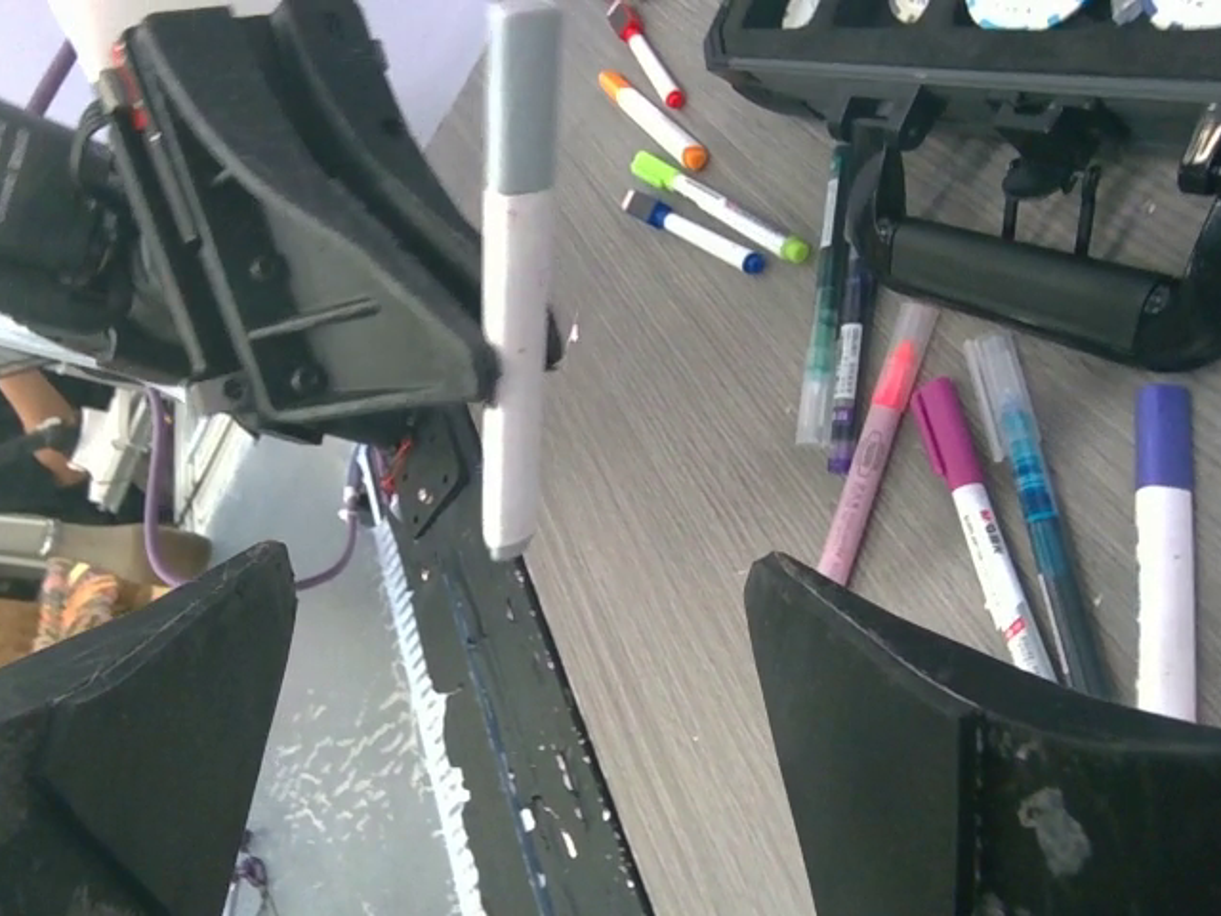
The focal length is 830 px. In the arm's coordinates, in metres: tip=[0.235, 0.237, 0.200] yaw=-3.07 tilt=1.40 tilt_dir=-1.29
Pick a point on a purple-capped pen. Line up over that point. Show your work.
Purple-capped pen: at (939, 418)
Spot straight below the gripper: (983, 681)
Gap right in the image: about 0.011 m (measured in the arm's xy plane; from this camera angle, the point appears left of the landing spot)
Gap up in the image: about 0.084 m
Image right, in the arm's axes = (cos(yaw), sin(yaw)) = (cos(-3.07), sin(-3.07)) = (-0.997, -0.072)
Image up, in the arm's axes = (-sin(yaw), cos(yaw)) = (0.072, -0.997)
Move = gap right * image right + gap up * image up = 0.011 * (-0.997, -0.072) + 0.084 * (0.072, -0.997) = (-0.005, -0.085) m
Target = tip + move = (0.235, 0.237) + (-0.005, -0.085) = (0.230, 0.152) m
Length of the move = sqrt((-0.005)^2 + (-0.085)^2) = 0.085 m
Lined up already (within 0.02 m)? 0.085 >= 0.02, so no
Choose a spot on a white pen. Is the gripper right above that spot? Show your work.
White pen: at (523, 208)
Spot straight below the gripper: (983, 681)
Gap right in the image: about 0.023 m (measured in the arm's xy plane; from this camera angle, the point appears left of the landing spot)
Gap up in the image: about 0.057 m
Image right, in the arm's axes = (cos(yaw), sin(yaw)) = (cos(-3.07), sin(-3.07)) = (-0.997, -0.072)
Image up, in the arm's axes = (-sin(yaw), cos(yaw)) = (0.072, -0.997)
Move = gap right * image right + gap up * image up = 0.023 * (-0.997, -0.072) + 0.057 * (0.072, -0.997) = (-0.019, -0.058) m
Target = tip + move = (0.235, 0.237) + (-0.019, -0.058) = (0.216, 0.179) m
Length of the move = sqrt((-0.019)^2 + (-0.058)^2) = 0.061 m
Lined up (within 0.02 m)? 0.061 >= 0.02, so no
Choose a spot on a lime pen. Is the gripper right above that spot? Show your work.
Lime pen: at (659, 172)
Spot straight below the gripper: (983, 681)
Gap right in the image: about -0.099 m
Gap up in the image: about 0.278 m
Image right, in the arm's axes = (cos(yaw), sin(yaw)) = (cos(-3.07), sin(-3.07)) = (-0.997, -0.072)
Image up, in the arm's axes = (-sin(yaw), cos(yaw)) = (0.072, -0.997)
Move = gap right * image right + gap up * image up = -0.099 * (-0.997, -0.072) + 0.278 * (0.072, -0.997) = (0.119, -0.270) m
Target = tip + move = (0.235, 0.237) + (0.119, -0.270) = (0.354, -0.033) m
Length of the move = sqrt(0.119^2 + (-0.270)^2) = 0.295 m
Lined up (within 0.02 m)? 0.295 >= 0.02, so no
